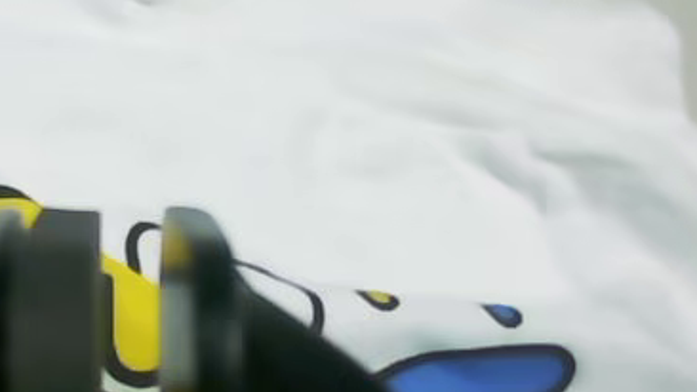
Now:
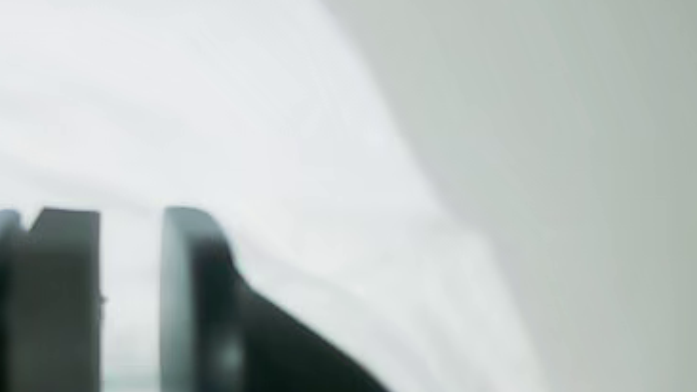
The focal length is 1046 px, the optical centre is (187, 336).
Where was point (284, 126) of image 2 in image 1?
out of view
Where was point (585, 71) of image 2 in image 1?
out of view
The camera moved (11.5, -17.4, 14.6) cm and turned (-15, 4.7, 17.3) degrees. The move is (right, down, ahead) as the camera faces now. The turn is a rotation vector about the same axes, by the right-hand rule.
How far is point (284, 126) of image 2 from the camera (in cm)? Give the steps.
In image 1: out of view, so can't triangulate
Depth ≈ 18.2 cm
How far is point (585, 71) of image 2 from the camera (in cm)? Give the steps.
In image 1: out of view, so can't triangulate
Depth ≈ 22.2 cm
